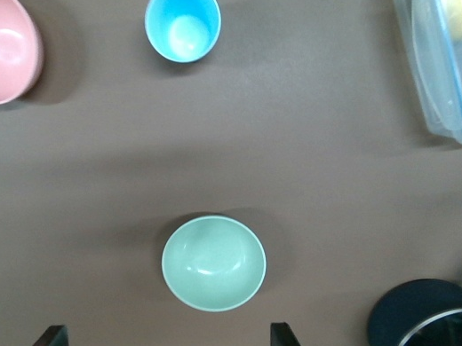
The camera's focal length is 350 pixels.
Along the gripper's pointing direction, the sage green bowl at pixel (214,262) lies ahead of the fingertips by thirteen inches.
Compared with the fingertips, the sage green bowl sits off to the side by two inches right.
